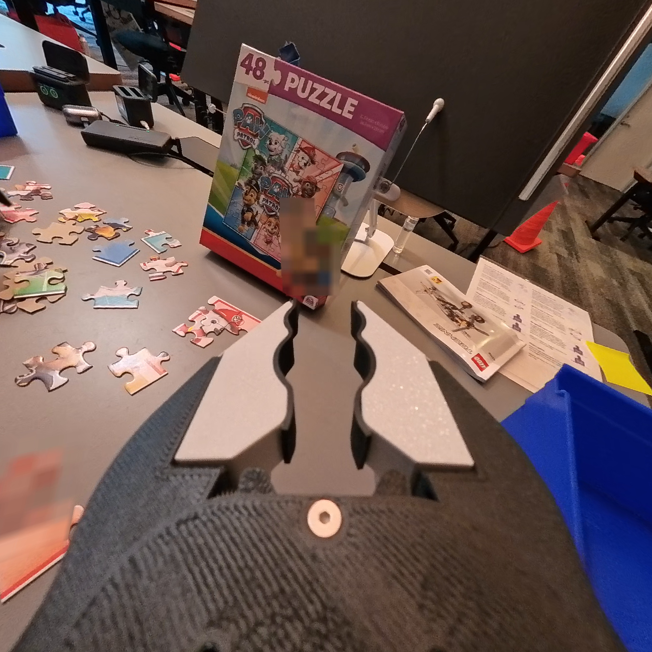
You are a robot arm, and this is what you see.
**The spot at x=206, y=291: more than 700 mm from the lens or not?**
No

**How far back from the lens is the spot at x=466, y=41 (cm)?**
26.0

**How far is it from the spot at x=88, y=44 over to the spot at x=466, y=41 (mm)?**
4942

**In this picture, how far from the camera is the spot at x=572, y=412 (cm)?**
25.3

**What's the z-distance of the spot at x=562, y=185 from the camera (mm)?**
1697

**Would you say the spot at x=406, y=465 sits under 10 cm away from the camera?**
Yes

